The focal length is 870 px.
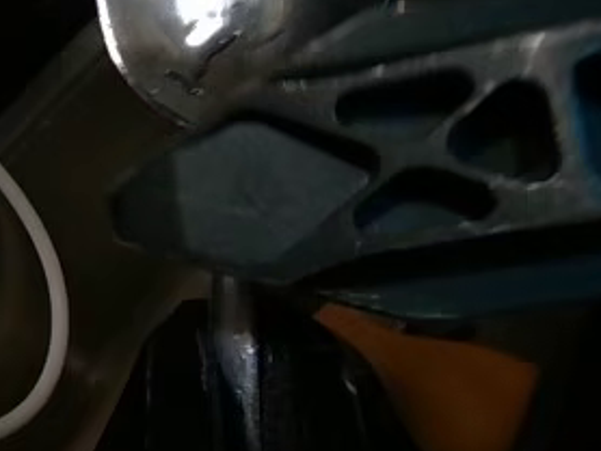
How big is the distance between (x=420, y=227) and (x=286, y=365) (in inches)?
0.85

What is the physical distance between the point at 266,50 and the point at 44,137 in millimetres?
475

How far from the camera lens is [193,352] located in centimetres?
8.7

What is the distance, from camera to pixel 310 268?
7.4cm

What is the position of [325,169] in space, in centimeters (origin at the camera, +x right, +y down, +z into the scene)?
(0.2, -0.4, 7.0)

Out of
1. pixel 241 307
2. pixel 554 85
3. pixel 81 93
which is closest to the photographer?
pixel 554 85

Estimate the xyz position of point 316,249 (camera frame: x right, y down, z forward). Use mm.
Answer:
(1, 2, 73)

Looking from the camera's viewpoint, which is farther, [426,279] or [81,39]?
[81,39]

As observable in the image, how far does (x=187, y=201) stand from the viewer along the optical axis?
7.6 cm

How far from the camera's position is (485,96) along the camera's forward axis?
2.60 inches

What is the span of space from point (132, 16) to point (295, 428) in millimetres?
64

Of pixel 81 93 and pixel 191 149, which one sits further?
pixel 81 93

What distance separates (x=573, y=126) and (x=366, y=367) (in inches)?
1.16

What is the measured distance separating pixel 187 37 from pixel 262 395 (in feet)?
0.168

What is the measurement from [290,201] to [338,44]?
13 millimetres

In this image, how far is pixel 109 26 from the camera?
0.385 feet

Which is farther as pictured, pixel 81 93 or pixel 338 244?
pixel 81 93

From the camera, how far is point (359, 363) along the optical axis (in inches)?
3.27

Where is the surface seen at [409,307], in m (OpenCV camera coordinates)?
(0.010, 0.008, 0.082)

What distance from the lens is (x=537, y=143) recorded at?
0.070m

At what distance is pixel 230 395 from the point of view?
0.085 meters

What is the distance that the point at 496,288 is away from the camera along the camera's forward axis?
0.078 m

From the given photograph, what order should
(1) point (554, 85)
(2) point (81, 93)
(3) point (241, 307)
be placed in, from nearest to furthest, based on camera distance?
(1) point (554, 85) → (3) point (241, 307) → (2) point (81, 93)
